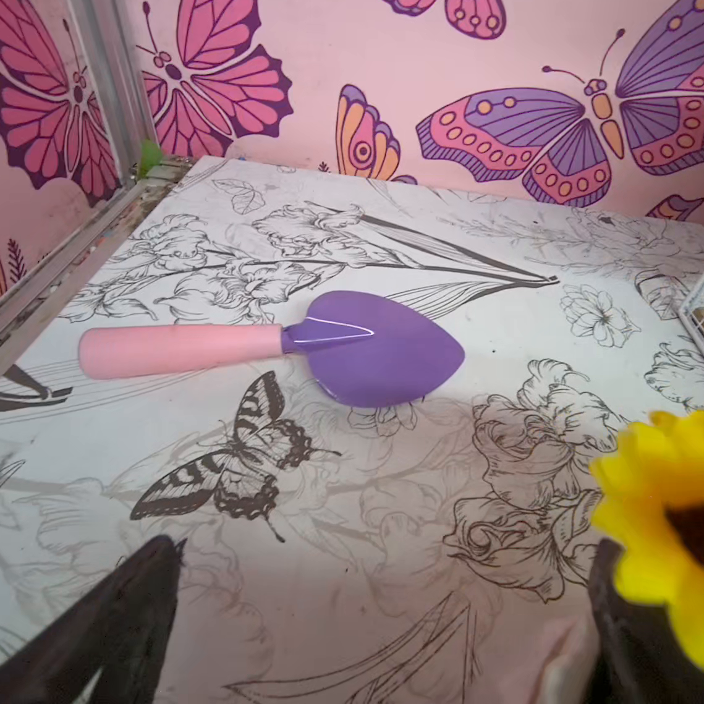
Moving straight along its axis, the tool tip reaches the level of the trowel at x=326, y=345 after 135 millimetres.
Laterally, the trowel at x=326, y=345 lies away from the gripper tips by 33 millimetres left.
